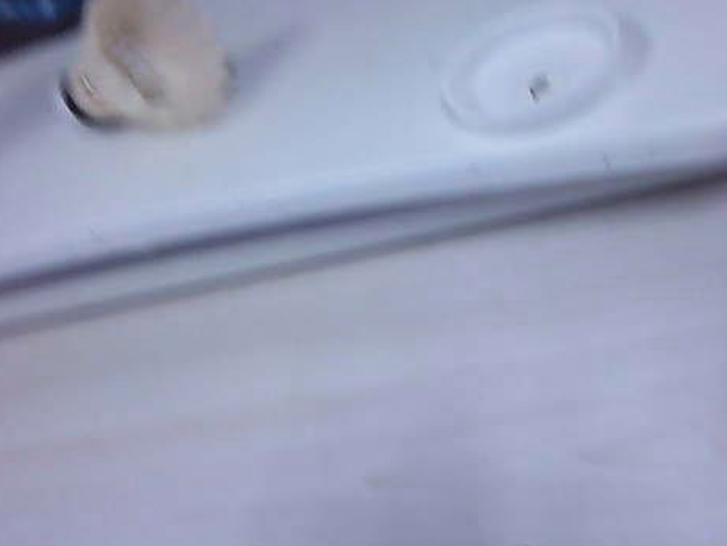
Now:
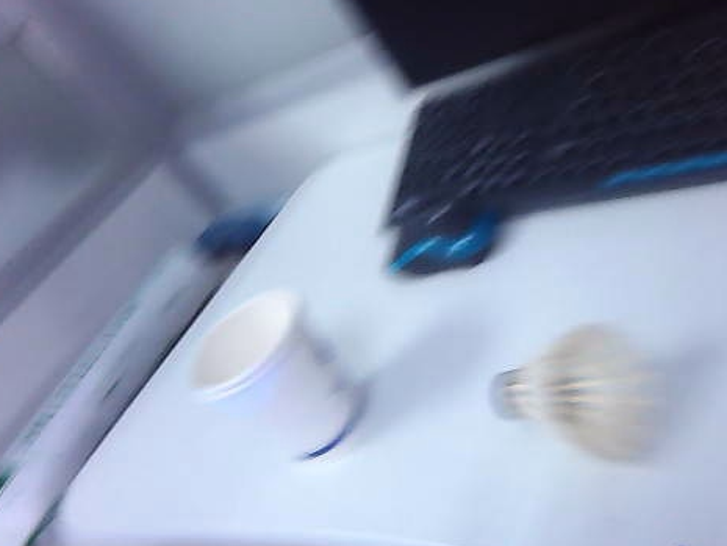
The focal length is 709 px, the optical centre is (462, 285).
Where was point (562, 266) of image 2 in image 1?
hidden
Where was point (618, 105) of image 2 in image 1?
out of view
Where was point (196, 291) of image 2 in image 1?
out of view
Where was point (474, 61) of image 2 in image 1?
out of view
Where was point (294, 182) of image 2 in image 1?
out of view
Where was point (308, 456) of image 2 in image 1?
out of view
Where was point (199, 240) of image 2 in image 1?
out of view
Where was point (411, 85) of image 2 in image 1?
out of view
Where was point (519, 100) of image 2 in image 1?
out of view
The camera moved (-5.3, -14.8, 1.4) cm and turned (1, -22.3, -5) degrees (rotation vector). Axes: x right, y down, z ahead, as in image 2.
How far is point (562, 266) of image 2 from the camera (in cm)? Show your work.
Match in image 1: hidden, so can't triangulate
Depth by eye ~ 45.8 cm
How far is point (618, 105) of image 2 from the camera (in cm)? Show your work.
Match in image 1: out of view, so can't triangulate
Depth by eye ~ 49.5 cm
